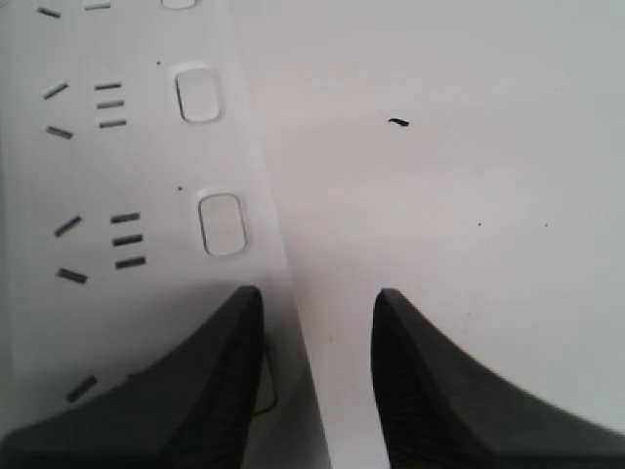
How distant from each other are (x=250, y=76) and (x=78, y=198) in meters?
0.082

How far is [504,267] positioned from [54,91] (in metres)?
0.158

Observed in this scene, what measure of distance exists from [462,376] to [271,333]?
62 mm

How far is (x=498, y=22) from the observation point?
0.206 m

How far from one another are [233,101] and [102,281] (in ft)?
0.209

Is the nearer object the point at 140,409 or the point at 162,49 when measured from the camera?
the point at 140,409

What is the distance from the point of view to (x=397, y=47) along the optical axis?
196mm

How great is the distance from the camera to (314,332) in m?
0.159

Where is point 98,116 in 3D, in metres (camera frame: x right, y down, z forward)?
(-0.061, -0.028, 0.139)

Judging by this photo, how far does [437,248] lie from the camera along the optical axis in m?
0.174

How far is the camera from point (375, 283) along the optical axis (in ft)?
0.548

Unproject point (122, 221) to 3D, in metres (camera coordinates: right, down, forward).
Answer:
(-0.051, 0.002, 0.131)

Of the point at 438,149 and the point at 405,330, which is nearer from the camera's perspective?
the point at 405,330

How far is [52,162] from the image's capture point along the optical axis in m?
0.133

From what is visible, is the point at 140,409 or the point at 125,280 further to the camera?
the point at 125,280

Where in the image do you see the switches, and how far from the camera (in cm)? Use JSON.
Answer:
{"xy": [222, 225], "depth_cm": 13.5}

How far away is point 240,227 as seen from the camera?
0.446 ft

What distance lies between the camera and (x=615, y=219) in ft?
0.612
